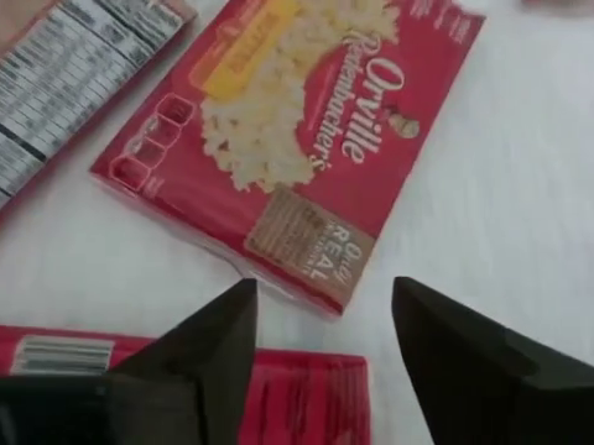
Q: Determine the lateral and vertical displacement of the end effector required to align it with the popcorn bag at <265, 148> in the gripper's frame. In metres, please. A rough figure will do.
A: 0.02 metres to the left, 0.03 metres up
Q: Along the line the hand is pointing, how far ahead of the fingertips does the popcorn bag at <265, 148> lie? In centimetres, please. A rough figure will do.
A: 6 centimetres
